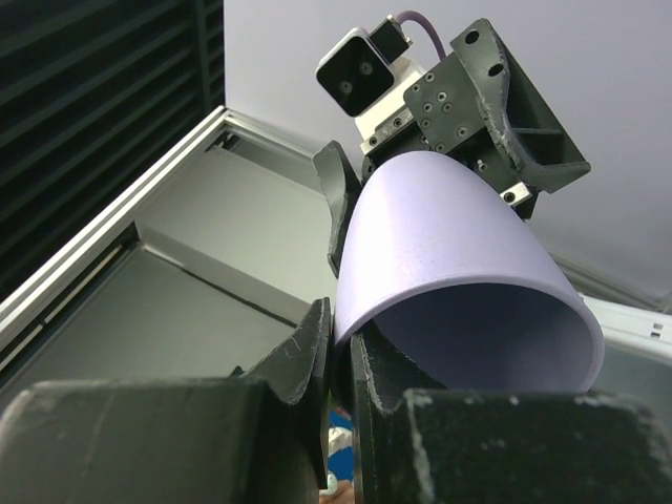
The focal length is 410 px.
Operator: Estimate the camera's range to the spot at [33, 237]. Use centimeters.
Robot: 205 centimeters
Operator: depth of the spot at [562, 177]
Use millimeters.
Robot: 177 millimeters
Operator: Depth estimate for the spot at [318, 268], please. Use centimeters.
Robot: 262 centimeters
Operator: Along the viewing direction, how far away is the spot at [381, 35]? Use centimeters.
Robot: 26 centimeters
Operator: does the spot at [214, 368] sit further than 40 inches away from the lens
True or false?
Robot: true
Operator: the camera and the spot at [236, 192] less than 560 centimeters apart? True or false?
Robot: true
